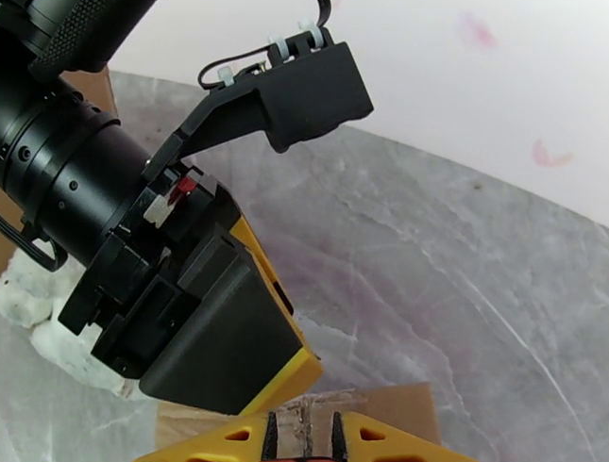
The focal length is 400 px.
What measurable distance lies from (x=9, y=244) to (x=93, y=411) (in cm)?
16.2

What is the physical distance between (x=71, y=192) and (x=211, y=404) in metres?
0.09

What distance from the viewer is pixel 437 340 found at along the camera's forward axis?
369 millimetres

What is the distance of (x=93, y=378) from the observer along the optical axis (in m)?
0.26

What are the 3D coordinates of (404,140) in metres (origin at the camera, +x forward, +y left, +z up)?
(0.576, -0.150, 0.136)

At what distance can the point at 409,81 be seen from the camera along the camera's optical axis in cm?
50.9

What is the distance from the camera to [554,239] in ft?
1.56

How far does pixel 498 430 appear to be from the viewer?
0.998 feet

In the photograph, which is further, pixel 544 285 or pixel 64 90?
pixel 544 285

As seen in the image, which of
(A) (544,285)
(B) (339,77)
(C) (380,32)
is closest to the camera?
(B) (339,77)

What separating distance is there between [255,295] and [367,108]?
0.271 feet

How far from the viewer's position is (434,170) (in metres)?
0.54

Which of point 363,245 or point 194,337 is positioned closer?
point 194,337

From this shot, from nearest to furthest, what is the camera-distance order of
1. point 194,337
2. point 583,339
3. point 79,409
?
point 194,337
point 79,409
point 583,339

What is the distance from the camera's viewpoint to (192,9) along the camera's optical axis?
0.55 m

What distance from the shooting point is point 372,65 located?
0.52m

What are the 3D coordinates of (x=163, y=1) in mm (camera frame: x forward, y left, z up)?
(551, 235, 384)

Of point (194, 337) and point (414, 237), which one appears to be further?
point (414, 237)

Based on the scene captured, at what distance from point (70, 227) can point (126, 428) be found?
24.4 cm

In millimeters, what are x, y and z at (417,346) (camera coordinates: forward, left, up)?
(364, -109, -111)

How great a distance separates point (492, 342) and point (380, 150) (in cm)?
31.3

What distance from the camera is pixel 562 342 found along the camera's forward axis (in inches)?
14.51

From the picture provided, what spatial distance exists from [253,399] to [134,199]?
8.0cm
